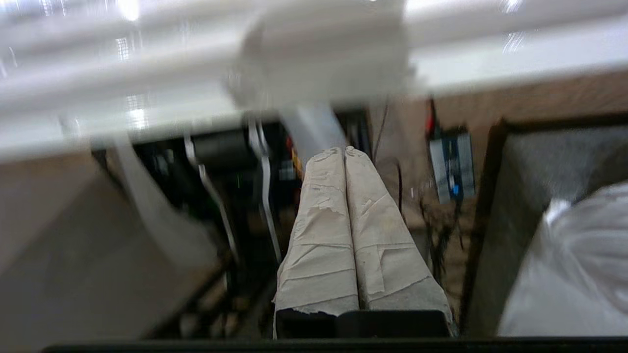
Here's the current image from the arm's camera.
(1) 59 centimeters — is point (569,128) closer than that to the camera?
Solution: no
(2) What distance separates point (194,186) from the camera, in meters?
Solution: around 0.704 meters
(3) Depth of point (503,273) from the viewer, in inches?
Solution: around 29.2 inches
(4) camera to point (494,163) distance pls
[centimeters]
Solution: around 80.8 centimeters
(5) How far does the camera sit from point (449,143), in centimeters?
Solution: around 79.7 centimeters
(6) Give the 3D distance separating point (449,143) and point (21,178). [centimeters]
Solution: around 133.9 centimeters
